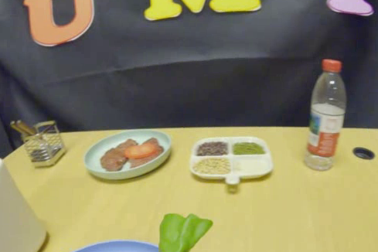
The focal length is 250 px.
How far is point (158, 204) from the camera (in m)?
0.414
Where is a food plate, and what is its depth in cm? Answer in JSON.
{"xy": [128, 152], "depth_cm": 55.4}
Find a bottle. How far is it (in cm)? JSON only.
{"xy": [326, 118], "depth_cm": 37.6}
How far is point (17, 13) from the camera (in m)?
0.653
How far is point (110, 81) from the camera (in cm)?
76.9
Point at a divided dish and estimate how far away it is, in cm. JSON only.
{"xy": [231, 159], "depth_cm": 49.1}
